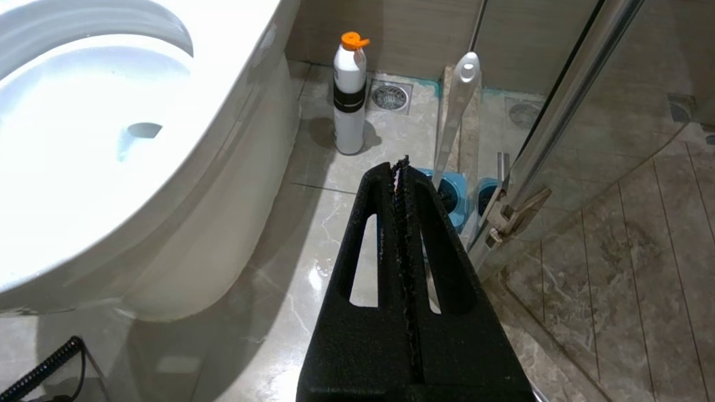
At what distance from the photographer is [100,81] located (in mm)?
623

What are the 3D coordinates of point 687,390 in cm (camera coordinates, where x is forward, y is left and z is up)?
(68.1, -51.3, -29.4)

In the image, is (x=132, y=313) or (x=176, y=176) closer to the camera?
(x=176, y=176)

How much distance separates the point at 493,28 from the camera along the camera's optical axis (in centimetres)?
89.5

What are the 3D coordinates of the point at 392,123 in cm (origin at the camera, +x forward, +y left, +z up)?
(99.7, -7.9, 17.5)

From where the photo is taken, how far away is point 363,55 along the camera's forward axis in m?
0.754

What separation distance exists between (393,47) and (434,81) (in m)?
0.137

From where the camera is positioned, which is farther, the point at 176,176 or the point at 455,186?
the point at 455,186

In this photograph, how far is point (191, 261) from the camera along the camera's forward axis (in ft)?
2.070

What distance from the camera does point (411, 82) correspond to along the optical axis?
107.5 centimetres

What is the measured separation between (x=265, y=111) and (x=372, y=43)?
410 mm

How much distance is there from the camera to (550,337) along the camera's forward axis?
721mm

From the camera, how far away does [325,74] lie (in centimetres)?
107.1

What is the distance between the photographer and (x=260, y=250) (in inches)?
32.05

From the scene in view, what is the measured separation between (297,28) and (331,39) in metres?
0.082

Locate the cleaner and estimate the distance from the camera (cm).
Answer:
[350, 94], 78.8 cm

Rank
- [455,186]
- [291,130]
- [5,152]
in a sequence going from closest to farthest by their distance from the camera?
[5,152] → [455,186] → [291,130]

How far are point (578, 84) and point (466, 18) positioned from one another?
2.152 feet
